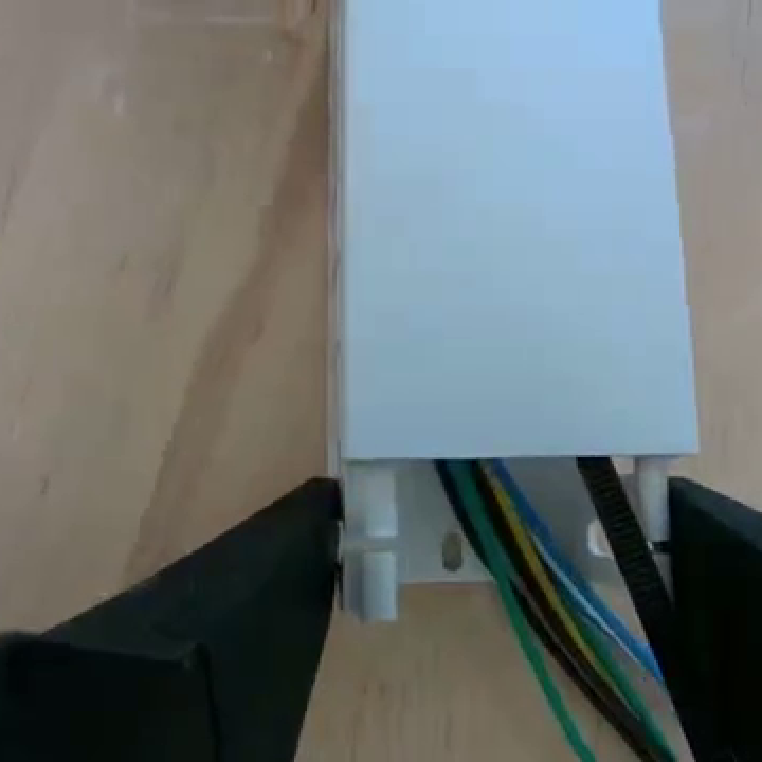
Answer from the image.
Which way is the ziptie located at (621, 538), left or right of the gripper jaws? right
